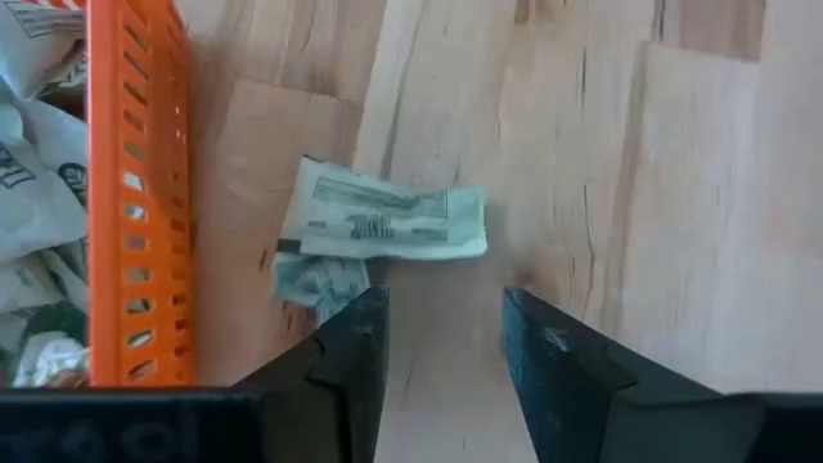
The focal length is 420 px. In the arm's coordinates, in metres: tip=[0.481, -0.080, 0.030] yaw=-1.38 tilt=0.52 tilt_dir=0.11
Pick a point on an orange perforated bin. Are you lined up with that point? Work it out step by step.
Orange perforated bin: pixel (138, 53)
Going straight down, the gripper lands at: (445, 307)
Offset right in the picture ≈ -0.077 m
Offset up in the picture ≈ 0.061 m
Picture right, in the arm's axes = (cos(yaw), sin(yaw)) = (cos(-1.38), sin(-1.38)) = (0.190, -0.982)
Picture up, in the arm's axes = (-sin(yaw), cos(yaw)) = (0.982, 0.190)
Move = offset right × picture right + offset up × picture up = -0.077 × (0.190, -0.982) + 0.061 × (0.982, 0.190) = (0.045, 0.087) m
Target = tip + move = (0.481, -0.080) + (0.045, 0.087) = (0.526, 0.007) m
Distance to move = √(0.045² + 0.087²) = 0.098 m
Lined up (within 0.02 m)? 0.098 ≥ 0.02, so no
